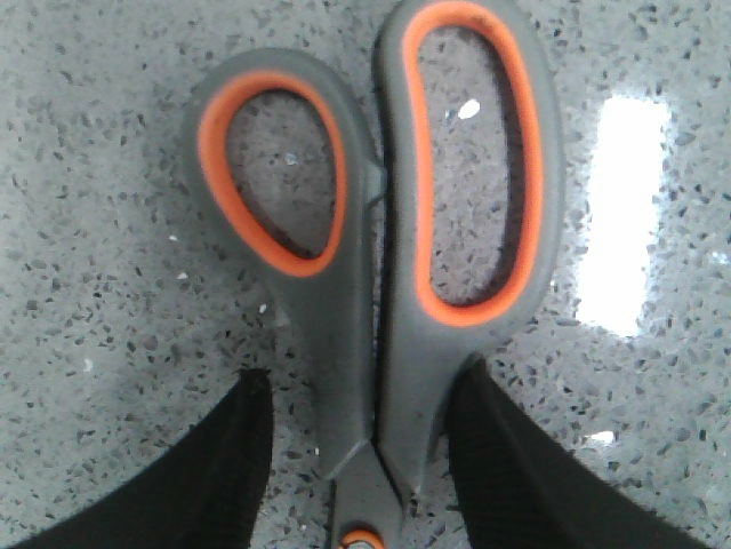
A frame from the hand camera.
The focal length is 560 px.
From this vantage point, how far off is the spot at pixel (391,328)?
About 4.4 in from the camera.
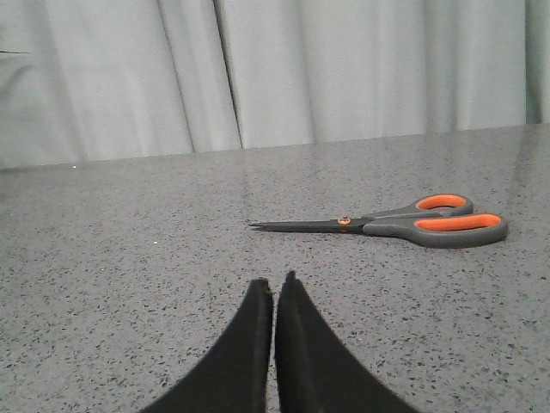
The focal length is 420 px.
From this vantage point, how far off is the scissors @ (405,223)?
About 13.2 in from the camera.
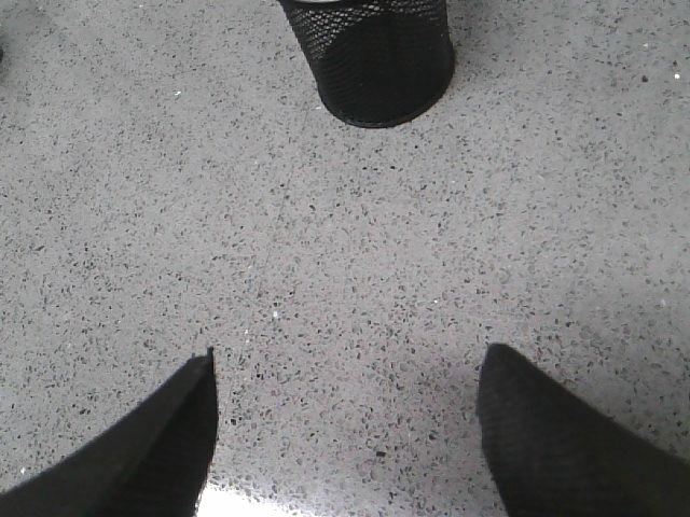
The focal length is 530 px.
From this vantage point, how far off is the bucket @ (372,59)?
About 10.2 in from the camera.
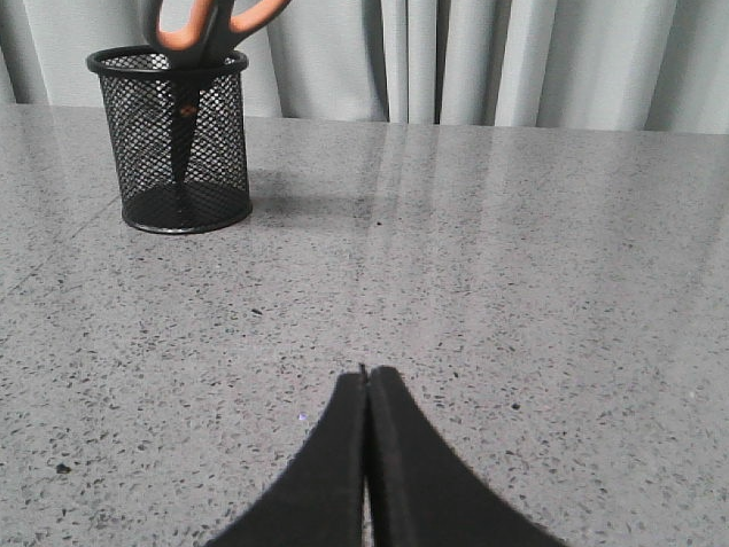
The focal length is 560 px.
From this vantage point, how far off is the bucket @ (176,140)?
About 12.5 in from the camera.
